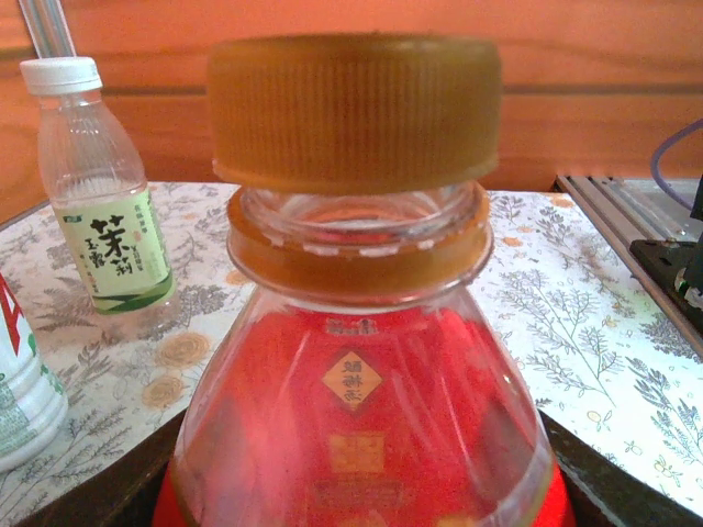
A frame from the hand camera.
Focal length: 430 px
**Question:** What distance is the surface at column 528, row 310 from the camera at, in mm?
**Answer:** Depth: 364 millimetres.

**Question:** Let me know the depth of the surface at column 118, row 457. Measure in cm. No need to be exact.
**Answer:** 25 centimetres from the camera.

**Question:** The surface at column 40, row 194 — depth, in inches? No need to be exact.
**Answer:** Its depth is about 25 inches.

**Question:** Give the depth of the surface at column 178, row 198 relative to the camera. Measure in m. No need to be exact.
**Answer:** Somewhere near 0.59 metres.

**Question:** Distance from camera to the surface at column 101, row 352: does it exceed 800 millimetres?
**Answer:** no

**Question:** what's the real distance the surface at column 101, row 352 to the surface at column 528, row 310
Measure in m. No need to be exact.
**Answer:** My estimate is 0.35 metres.

